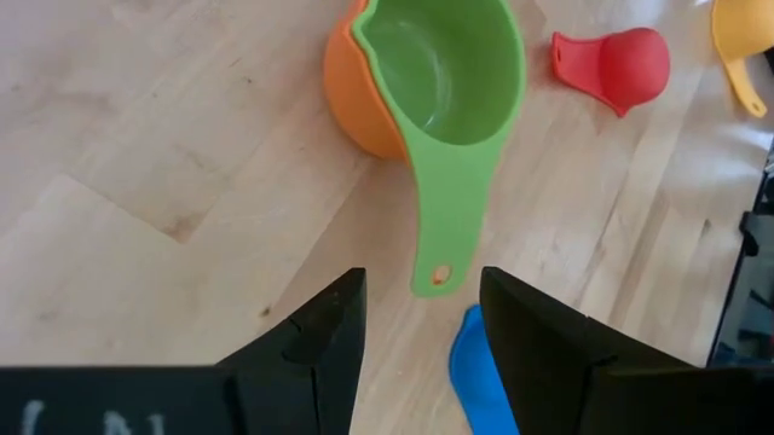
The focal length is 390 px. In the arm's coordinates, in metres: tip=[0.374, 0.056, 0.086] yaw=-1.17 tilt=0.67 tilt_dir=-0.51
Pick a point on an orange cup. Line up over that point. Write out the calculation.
Orange cup: at (357, 103)
Where the gripper would land: (313, 269)
Gap right in the picture: about 0.004 m
Gap up in the picture: about 0.069 m
Picture right, in the arm's axes = (cos(yaw), sin(yaw)) = (cos(-1.17), sin(-1.17)) = (0.390, -0.921)
Picture up, in the arm's axes = (-sin(yaw), cos(yaw)) = (0.921, 0.390)
Move = gap right * picture right + gap up * picture up = 0.004 * (0.390, -0.921) + 0.069 * (0.921, 0.390) = (0.065, 0.023) m
Goal = tip + move = (0.374, 0.056) + (0.065, 0.023) = (0.439, 0.079) m
Length of the move = sqrt(0.065^2 + 0.023^2) = 0.069 m
Already lined up (within 0.02 m)? 0.069 >= 0.02, so no
